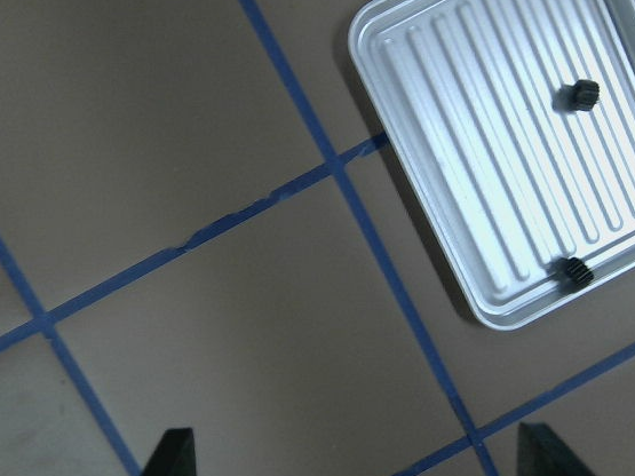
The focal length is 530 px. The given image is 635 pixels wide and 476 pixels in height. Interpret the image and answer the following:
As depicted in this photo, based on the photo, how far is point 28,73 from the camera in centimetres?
37.2

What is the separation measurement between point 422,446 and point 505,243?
17.3 cm

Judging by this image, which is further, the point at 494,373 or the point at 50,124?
the point at 494,373

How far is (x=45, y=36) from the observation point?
0.370 m

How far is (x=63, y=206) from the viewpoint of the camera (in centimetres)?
38.2

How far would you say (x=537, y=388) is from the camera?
42.2 cm

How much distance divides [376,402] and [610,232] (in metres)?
0.223

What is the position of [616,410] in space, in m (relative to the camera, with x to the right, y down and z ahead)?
(0.241, 0.139, 0.428)

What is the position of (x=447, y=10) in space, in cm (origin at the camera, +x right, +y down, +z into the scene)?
(9.4, -16.3, 38.5)

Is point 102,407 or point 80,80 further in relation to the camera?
point 102,407

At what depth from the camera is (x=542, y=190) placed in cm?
40.5

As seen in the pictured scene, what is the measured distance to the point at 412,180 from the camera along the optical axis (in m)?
0.388

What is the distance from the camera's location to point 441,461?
42.3 cm

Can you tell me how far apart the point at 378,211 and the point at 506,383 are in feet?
0.564

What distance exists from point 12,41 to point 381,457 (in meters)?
0.410

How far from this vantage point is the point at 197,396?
0.404 m

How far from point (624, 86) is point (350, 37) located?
0.688ft

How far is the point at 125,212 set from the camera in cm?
38.6

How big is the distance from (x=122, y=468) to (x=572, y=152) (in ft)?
1.375

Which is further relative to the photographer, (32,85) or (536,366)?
(536,366)

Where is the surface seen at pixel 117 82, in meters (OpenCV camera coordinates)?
(-0.141, -0.110, 0.376)
